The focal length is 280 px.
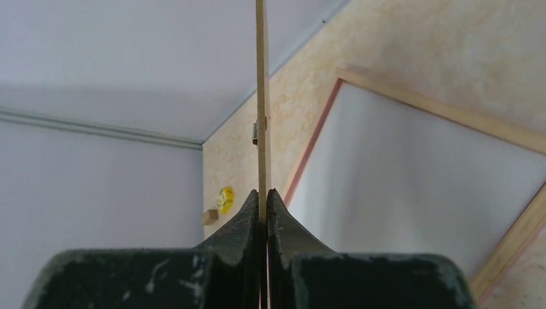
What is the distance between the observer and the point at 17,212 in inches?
27.08

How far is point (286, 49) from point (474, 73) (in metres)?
0.41

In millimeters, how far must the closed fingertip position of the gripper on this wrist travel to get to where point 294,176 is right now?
403

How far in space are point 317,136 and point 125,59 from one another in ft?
1.52

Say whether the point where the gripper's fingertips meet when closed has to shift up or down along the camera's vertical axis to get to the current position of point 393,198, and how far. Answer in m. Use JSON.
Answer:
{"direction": "down", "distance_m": 0.038}

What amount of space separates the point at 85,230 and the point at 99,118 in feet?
1.07

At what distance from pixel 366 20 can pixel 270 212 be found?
459 millimetres

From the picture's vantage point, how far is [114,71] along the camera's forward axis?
0.65m

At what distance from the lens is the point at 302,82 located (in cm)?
57.8

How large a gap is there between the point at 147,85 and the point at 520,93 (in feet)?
2.41

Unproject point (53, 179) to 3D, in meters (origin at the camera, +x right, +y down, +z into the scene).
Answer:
(-0.602, 0.065, 0.754)

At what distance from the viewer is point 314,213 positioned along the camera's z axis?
0.50m

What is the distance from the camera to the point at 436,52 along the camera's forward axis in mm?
359

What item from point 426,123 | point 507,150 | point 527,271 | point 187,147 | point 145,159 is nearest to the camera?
point 527,271

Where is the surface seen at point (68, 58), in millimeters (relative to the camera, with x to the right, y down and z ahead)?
(-449, -215, 603)

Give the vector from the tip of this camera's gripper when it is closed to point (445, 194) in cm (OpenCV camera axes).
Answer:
(20.8, 2.5, 17.8)

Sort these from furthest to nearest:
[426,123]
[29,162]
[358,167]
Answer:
[29,162] → [358,167] → [426,123]

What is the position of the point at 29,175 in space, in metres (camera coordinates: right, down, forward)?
(-0.645, 0.050, 0.728)

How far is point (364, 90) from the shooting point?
1.461ft

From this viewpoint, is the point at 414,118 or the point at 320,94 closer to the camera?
the point at 414,118

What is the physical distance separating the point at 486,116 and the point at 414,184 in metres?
0.11

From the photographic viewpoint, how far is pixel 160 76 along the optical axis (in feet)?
2.25

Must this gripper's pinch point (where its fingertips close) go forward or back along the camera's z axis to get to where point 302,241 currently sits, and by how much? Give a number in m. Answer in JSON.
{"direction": "back", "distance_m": 0.067}

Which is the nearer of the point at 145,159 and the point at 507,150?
the point at 507,150

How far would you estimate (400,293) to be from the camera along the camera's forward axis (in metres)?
0.03

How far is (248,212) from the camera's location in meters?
0.11

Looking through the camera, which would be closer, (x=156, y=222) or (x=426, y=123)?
(x=426, y=123)
